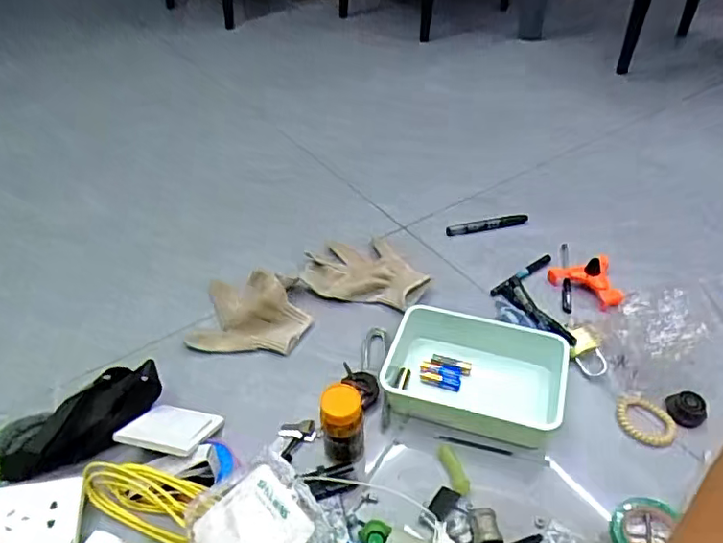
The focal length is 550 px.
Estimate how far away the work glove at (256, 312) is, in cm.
74.5
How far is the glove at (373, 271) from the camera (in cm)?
81.0
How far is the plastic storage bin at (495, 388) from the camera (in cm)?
64.3
